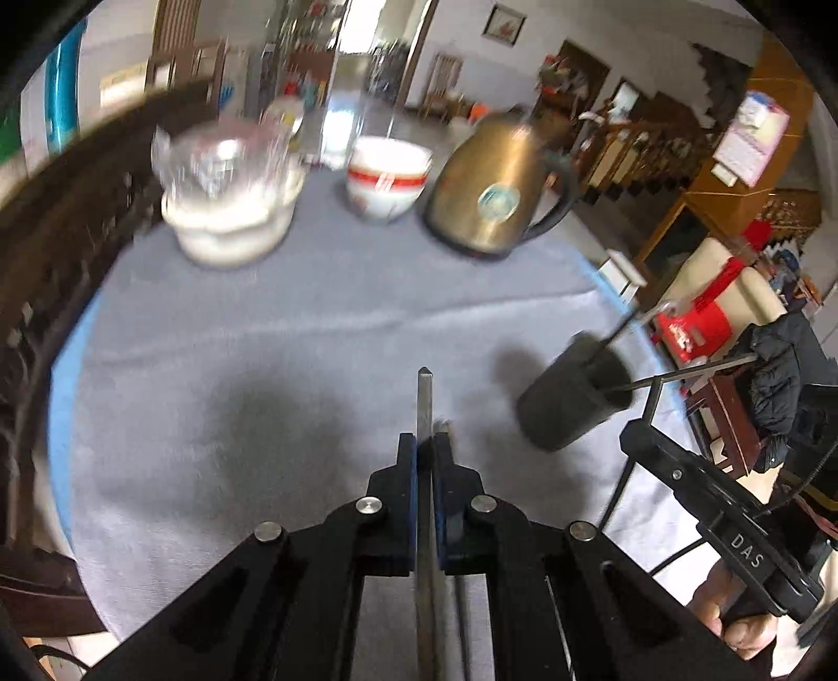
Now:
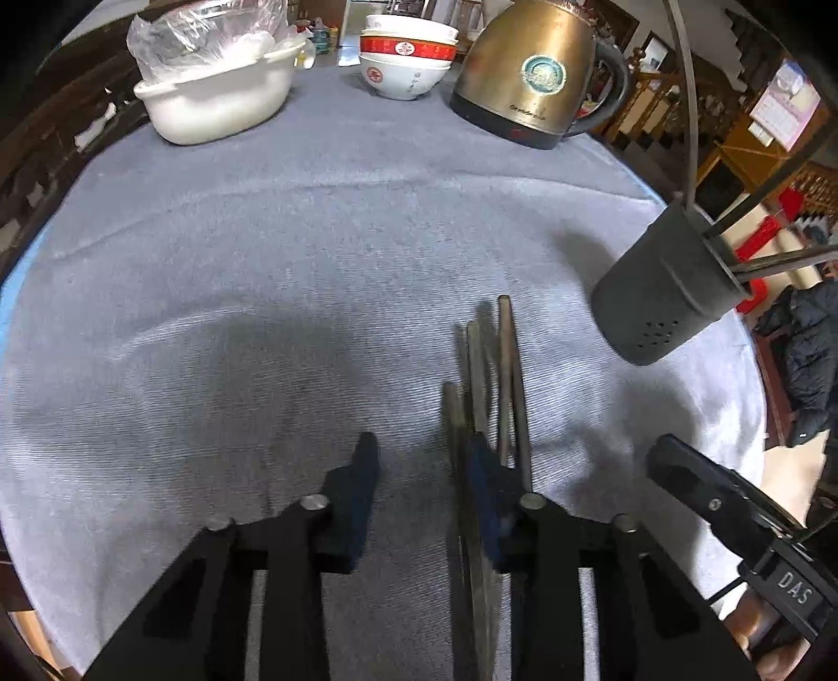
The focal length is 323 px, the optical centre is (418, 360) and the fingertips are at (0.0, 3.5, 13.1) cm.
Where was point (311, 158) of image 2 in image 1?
[313, 301]
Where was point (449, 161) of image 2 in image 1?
[417, 301]
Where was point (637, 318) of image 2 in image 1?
[548, 419]
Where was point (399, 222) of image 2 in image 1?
[380, 363]
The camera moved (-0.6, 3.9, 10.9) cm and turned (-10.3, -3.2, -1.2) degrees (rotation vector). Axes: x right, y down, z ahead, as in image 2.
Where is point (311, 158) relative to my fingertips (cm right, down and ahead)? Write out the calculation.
Match in image 1: (313, 301)
Lens distortion: too large to triangulate
Depth ≈ 21.5 cm
Right of the camera ≈ -8.7 cm
Down from the camera ≈ -16.4 cm
Offset = (right, down, depth) − fingertips = (-8.7, -16.4, 21.5) − (0.0, 3.5, 13.1) = (-8.7, -19.9, 8.4) cm
Is that point where the fingertips would close? no
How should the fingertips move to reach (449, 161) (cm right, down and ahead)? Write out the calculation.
Match in image 1: (417, 301)
Lens distortion: too large to triangulate
Depth ≈ 24.9 cm
Right of the camera ≈ 2.8 cm
Down from the camera ≈ -17.8 cm
Offset = (right, down, depth) − fingertips = (2.8, -17.8, 24.9) − (0.0, 3.5, 13.1) = (2.8, -21.3, 11.8) cm
Is that point where the fingertips would close? no
